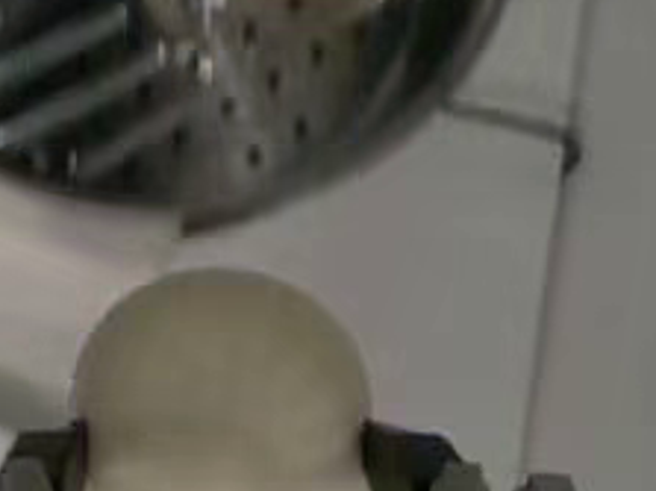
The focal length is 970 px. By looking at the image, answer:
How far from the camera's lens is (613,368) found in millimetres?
601

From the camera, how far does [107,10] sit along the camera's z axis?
14.96 inches

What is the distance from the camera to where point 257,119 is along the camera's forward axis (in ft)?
1.316

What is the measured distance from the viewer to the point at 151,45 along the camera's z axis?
38.6cm

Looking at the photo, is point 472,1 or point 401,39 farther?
point 401,39

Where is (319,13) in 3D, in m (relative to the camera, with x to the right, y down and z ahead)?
(-0.005, -0.099, 0.414)

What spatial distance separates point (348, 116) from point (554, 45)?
10.54 inches

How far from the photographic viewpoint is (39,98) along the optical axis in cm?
36.7

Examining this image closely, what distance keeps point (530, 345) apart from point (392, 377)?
3.62 inches

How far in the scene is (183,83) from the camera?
1.279ft

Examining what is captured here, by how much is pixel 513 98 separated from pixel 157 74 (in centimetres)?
29.8

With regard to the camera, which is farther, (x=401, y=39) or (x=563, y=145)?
(x=563, y=145)

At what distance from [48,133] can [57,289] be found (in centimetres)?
7.9

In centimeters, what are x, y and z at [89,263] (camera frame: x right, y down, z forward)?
(-8.1, 0.6, 31.9)

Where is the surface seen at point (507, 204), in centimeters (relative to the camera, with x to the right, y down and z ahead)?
(10.6, -2.6, 60.8)

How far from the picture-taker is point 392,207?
579 millimetres

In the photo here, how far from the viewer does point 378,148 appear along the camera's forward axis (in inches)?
13.27

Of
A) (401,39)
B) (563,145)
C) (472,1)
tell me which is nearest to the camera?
(472,1)

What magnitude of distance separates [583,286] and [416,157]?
127 mm

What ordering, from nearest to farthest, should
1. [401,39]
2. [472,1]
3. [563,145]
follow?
1. [472,1]
2. [401,39]
3. [563,145]

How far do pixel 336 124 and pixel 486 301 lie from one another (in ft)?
0.725

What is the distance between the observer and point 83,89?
37.4cm
